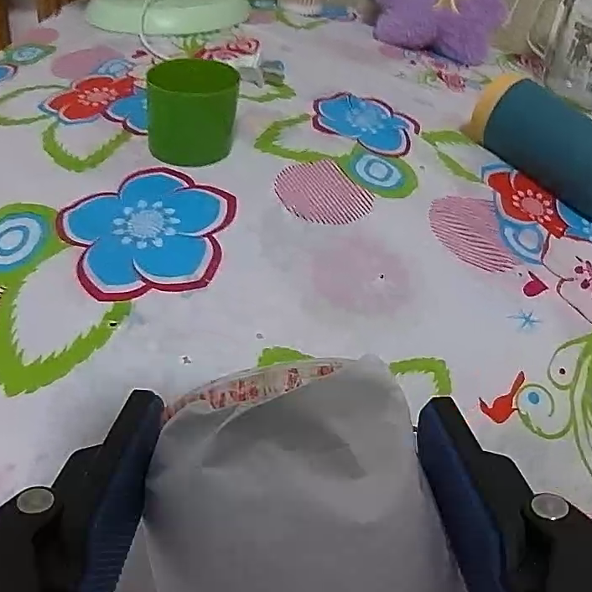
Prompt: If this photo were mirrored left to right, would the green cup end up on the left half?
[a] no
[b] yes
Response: [a] no

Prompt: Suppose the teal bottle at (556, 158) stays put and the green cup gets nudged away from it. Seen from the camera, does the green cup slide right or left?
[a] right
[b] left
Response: [b] left

